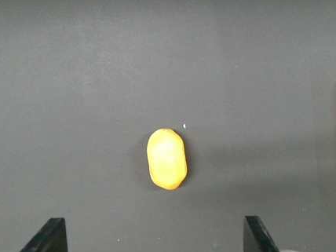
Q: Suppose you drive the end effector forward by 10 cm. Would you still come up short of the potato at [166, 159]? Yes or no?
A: yes
